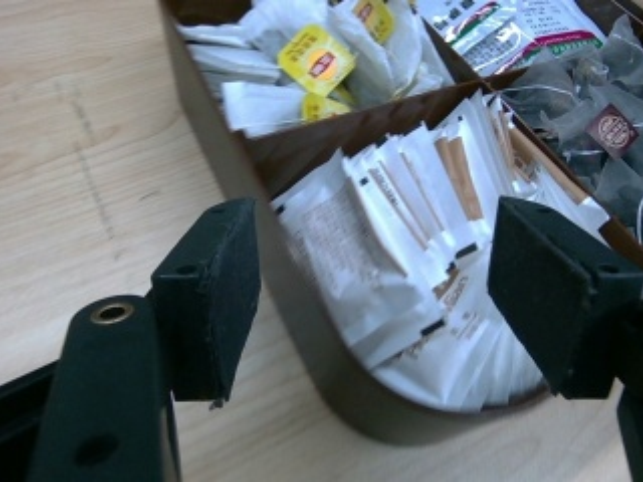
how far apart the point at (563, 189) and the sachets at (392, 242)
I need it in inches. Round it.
It's about 3 in.
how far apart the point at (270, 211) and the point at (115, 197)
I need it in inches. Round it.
It's about 4 in.
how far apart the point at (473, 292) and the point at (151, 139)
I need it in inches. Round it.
It's about 7 in.
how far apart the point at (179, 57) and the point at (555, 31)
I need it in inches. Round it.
It's about 8 in.
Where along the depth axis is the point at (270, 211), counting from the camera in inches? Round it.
Close to 5 in.
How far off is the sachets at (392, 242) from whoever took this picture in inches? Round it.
I'd say 7 in.
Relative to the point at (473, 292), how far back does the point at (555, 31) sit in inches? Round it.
4 in.
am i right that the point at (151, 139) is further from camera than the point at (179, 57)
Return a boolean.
True
